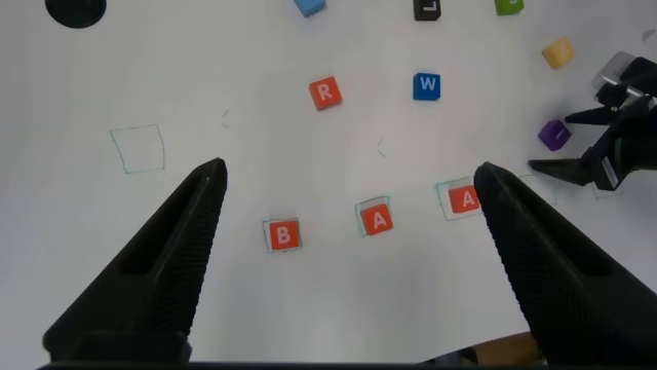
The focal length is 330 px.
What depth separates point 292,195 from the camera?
1.258 ft

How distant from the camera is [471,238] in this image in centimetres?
42.0

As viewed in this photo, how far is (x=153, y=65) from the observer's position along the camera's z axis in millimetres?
366

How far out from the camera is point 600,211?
0.457 meters

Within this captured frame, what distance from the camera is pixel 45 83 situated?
1.136 feet

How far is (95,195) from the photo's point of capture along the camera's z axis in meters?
0.348

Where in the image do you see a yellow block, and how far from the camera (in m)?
(557, 51), 0.441 m

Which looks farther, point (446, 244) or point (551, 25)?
point (551, 25)

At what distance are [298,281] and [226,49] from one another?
27.8 cm

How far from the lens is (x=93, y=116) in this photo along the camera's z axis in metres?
0.352

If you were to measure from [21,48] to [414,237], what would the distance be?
48.0 centimetres

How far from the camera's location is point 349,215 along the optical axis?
394 millimetres

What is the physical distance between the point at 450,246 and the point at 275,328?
9.15 inches

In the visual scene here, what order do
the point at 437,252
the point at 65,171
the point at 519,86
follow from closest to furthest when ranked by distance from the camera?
1. the point at 65,171
2. the point at 437,252
3. the point at 519,86

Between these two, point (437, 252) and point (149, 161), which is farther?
point (437, 252)

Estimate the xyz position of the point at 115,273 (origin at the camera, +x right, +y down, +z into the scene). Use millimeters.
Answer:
(-47, 20, 75)

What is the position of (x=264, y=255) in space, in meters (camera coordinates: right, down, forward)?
(-0.066, 0.080, 0.374)

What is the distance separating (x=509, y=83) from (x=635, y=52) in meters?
0.222
